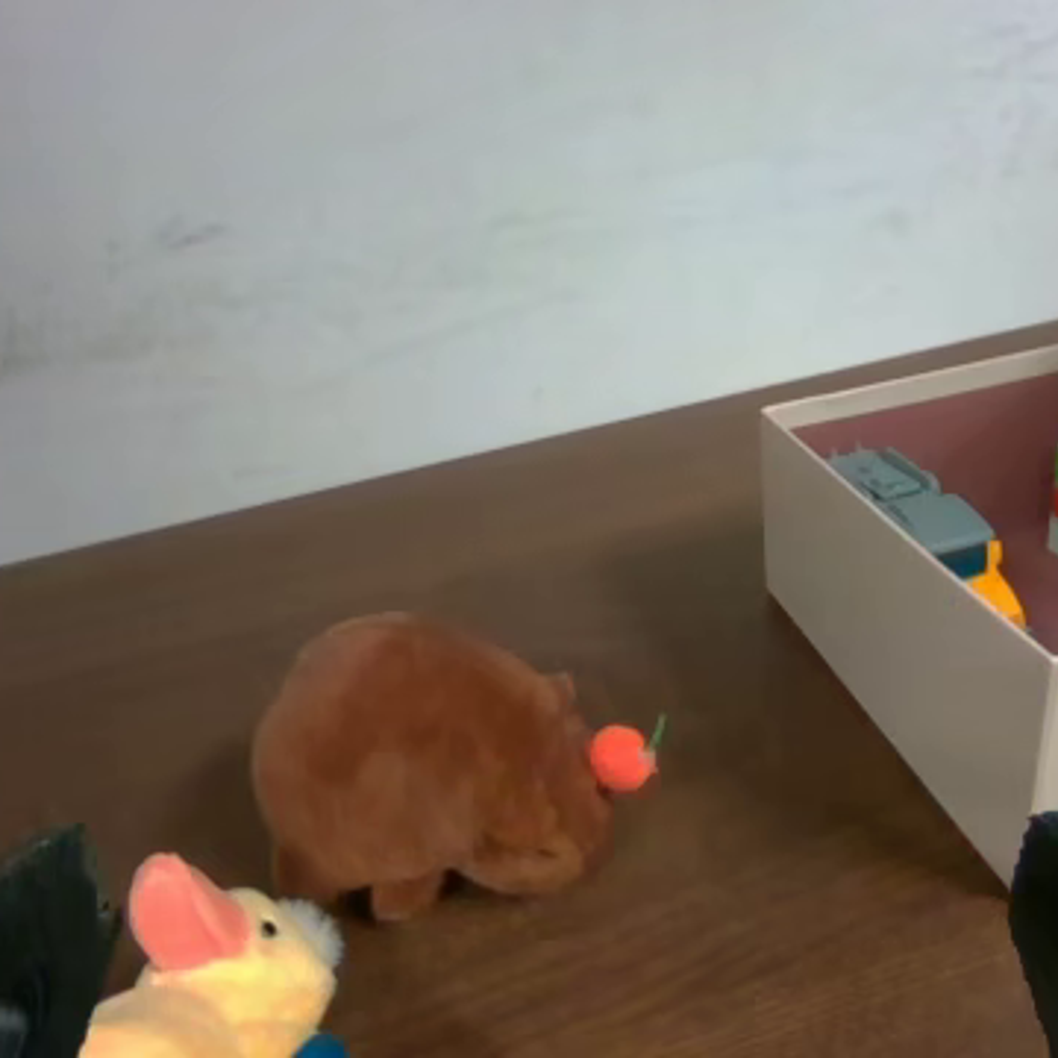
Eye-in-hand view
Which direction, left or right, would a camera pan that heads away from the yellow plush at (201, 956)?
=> Right
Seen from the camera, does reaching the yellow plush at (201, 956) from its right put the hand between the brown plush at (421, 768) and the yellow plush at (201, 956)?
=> Yes
